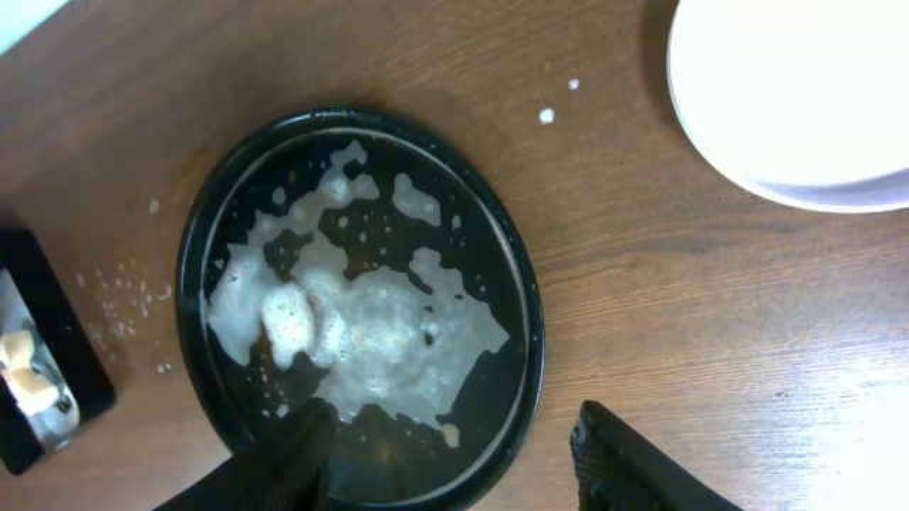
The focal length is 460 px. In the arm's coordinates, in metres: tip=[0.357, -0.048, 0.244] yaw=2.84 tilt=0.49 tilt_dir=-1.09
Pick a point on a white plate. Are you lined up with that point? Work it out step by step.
White plate: pixel (790, 68)
Going straight down, the gripper lands at: (577, 275)
Error right in the image: about 0.121 m
Error up in the image: about 0.130 m
Image right, in the arm's axes = (cos(yaw), sin(yaw)) = (cos(2.84), sin(2.84)) = (-0.955, 0.297)
Image up, in the arm's axes = (-sin(yaw), cos(yaw)) = (-0.297, -0.955)
Move = error right * image right + error up * image up = 0.121 * (-0.955, 0.297) + 0.130 * (-0.297, -0.955) = (-0.154, -0.088) m
Goal = tip + move = (0.357, -0.048) + (-0.154, -0.088) = (0.203, -0.136) m
Distance to move = sqrt((-0.154)^2 + (-0.088)^2) = 0.177 m
Lined up (within 0.02 m)? 0.177 >= 0.02, so no
